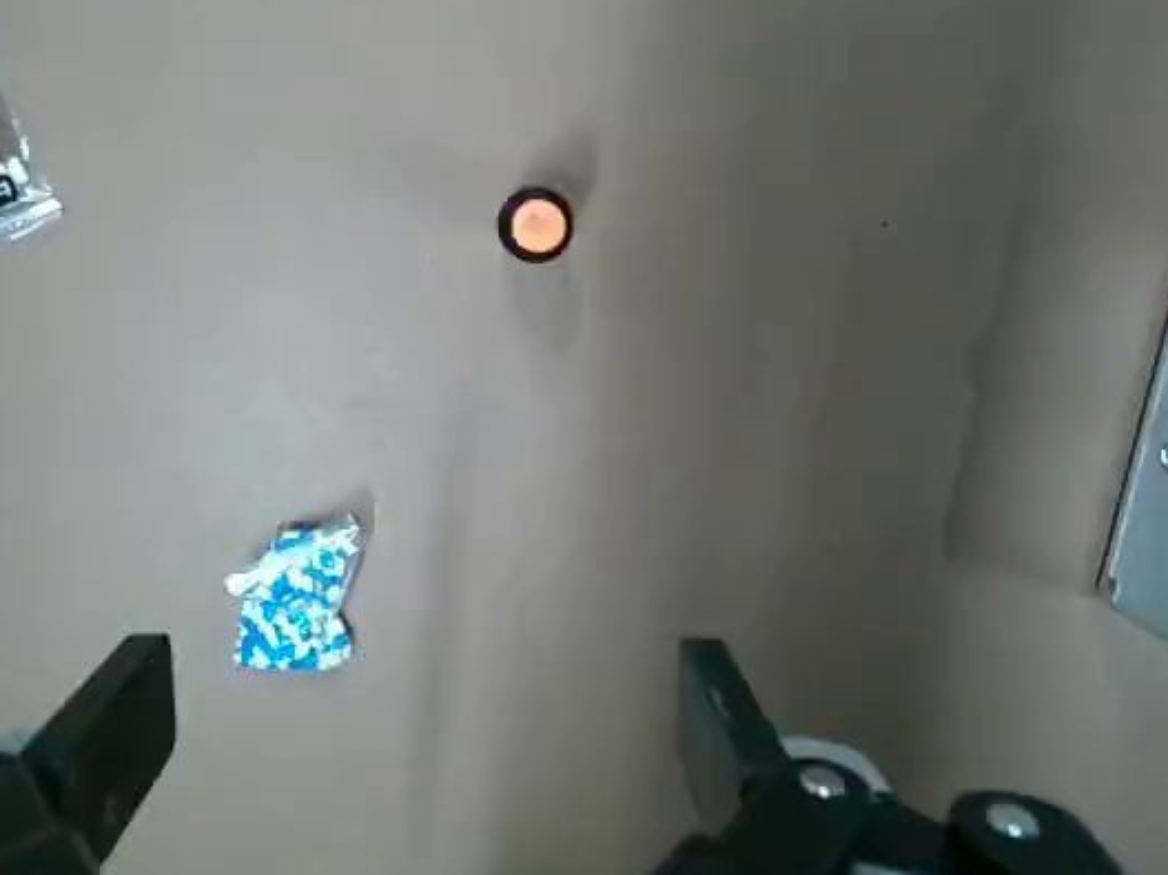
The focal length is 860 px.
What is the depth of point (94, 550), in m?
0.611
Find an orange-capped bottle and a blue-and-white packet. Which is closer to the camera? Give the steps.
Orange-capped bottle: at (535, 224), depth ≈ 47.7 cm
Blue-and-white packet: at (293, 599), depth ≈ 59.6 cm
Compare the depths: 47.7 < 59.6
Closer: orange-capped bottle
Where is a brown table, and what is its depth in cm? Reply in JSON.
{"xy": [759, 96], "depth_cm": 55.2}
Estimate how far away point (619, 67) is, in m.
0.549
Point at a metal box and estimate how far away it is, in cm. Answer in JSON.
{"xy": [1146, 475], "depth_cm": 57.5}
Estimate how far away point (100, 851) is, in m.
0.113
